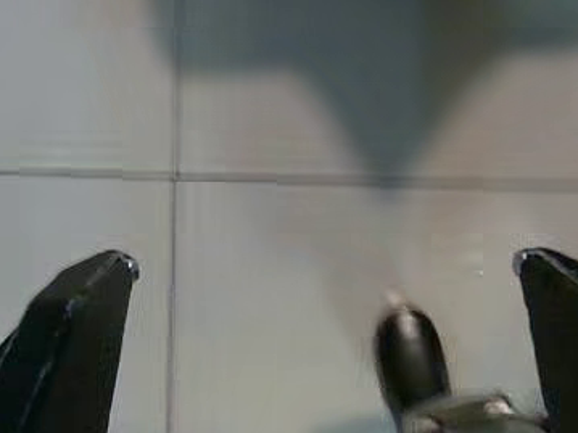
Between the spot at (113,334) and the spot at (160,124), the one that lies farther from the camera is the spot at (160,124).
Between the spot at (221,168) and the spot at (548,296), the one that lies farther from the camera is the spot at (221,168).
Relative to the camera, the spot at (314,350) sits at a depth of 683 mm.
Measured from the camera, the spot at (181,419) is 686 mm away.
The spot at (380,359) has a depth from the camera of 676 mm.
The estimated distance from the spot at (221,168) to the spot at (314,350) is 216 mm.
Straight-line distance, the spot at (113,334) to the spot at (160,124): 628 mm.
